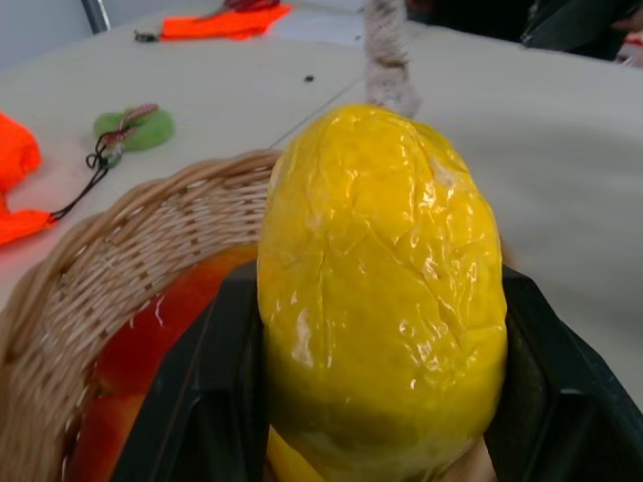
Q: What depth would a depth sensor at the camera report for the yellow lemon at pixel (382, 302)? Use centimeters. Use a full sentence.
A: The distance from the camera to the yellow lemon at pixel (382, 302) is 6 cm.
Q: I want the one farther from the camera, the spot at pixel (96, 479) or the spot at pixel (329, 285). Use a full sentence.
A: Of the two, the spot at pixel (96, 479) and the spot at pixel (329, 285), the farther is the spot at pixel (96, 479).
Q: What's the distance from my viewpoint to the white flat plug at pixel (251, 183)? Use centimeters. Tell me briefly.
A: This photo doesn't show any white flat plug.
